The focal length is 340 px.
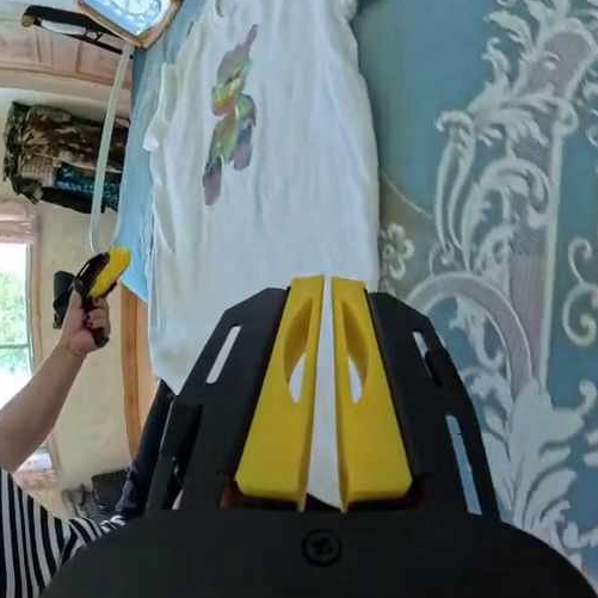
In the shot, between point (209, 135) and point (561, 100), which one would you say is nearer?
point (561, 100)

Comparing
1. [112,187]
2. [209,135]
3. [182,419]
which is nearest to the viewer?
[182,419]

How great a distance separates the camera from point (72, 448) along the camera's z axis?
3.182 m

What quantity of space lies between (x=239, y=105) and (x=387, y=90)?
262 mm

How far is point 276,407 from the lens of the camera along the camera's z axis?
2.95 inches

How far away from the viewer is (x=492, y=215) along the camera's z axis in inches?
6.71

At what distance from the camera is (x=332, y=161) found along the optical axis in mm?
275

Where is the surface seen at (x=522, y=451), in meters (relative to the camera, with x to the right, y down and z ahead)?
(0.122, 0.085, 0.149)

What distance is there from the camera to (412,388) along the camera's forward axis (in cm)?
7.7

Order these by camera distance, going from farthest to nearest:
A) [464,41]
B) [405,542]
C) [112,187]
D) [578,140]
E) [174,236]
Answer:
[112,187]
[174,236]
[464,41]
[578,140]
[405,542]

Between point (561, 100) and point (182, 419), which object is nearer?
point (182, 419)

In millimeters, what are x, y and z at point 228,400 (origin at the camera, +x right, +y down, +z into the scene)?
(-17, 24, 76)

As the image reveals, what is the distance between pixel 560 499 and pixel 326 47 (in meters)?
0.406

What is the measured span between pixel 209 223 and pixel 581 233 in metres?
0.443

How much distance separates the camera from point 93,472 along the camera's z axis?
11.049 feet

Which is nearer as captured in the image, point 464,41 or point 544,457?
point 544,457

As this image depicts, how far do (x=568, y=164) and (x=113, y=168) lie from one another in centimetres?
257.4

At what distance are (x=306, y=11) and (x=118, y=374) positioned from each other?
3891 mm

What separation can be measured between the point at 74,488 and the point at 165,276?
169.78 inches

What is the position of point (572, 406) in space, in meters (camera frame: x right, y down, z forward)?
(0.138, 0.056, 0.131)

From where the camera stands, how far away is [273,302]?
0.104 m

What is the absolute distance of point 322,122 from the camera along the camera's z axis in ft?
0.934

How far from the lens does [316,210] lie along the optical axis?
29.1 cm
